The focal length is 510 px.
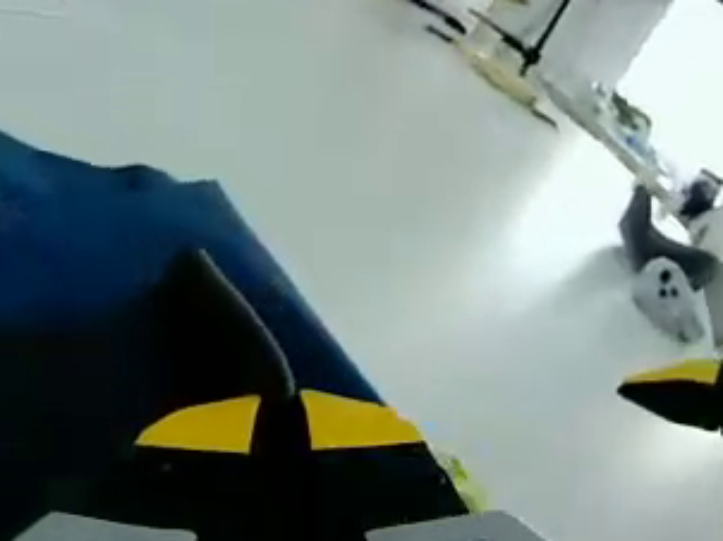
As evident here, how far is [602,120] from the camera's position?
2886mm

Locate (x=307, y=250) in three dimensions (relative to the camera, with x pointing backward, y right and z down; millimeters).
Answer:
(-232, -25, -9)

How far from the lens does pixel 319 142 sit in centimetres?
31.9

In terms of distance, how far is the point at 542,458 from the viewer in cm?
22.2

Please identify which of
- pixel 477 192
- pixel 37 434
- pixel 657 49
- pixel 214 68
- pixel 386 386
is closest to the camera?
pixel 37 434

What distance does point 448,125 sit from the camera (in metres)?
0.537

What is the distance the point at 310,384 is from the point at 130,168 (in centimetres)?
11.2

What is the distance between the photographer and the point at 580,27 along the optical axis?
196.16 inches

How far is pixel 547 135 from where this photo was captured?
0.930 meters

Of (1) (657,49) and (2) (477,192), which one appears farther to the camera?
(1) (657,49)

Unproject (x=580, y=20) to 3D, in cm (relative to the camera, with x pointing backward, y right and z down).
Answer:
(-495.6, 265.0, -268.6)

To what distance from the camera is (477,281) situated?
0.308m

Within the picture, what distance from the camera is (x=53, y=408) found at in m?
0.109

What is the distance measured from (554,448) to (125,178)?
234mm

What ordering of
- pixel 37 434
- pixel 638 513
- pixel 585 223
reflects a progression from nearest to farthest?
pixel 37 434
pixel 638 513
pixel 585 223

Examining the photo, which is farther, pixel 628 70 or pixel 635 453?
pixel 628 70

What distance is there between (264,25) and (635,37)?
5801mm

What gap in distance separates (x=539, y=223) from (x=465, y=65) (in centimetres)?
66.3

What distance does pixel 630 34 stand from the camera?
185.65 inches

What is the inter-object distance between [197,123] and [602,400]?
29.7 cm

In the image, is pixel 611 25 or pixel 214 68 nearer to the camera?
pixel 214 68

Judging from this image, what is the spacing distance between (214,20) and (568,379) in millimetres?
386

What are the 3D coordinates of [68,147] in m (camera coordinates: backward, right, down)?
(-0.180, -0.121, -0.048)
